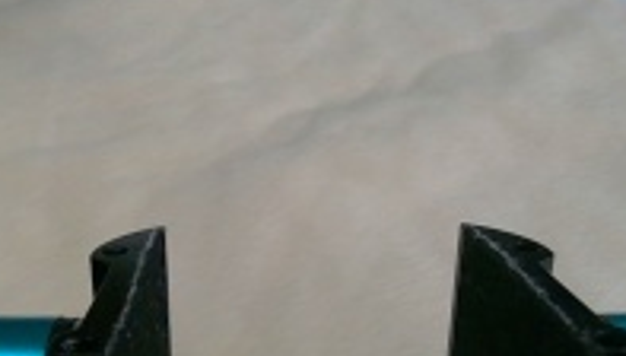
how much further is pixel (328, 30) than pixel (112, 135) from the cam
Answer in centimetres. Use a full sentence.
The distance from the camera to pixel (328, 30) exceeds that to pixel (112, 135) by 5.7 centimeters.
how much further is pixel (386, 103) than pixel (354, 208) from the cam
Answer in centimetres. Use a full sentence.
The distance from the camera to pixel (386, 103) exceeds that to pixel (354, 208) by 4.3 centimeters.
How much distance separates the camera from pixel (529, 122) in centimetres? Use a full sentence.
The depth of pixel (529, 122) is 30.1 centimeters.
What is the distance between the camera and pixel (608, 243) in centimetres? Use a full sentence.
Along the camera's viewing axis, pixel (608, 243) is 25.8 centimeters out.
Q: distance between pixel (39, 138) and pixel (529, 122) in centimetres? Use a full sentence.
The 3D distance between pixel (39, 138) and pixel (529, 122) comes to 20.2 centimeters.
Tell me the distance from the viewpoint to pixel (39, 138). Answer in centimetres. Use a full sentence.
The distance between the camera and pixel (39, 138) comes out to 27.8 centimeters.
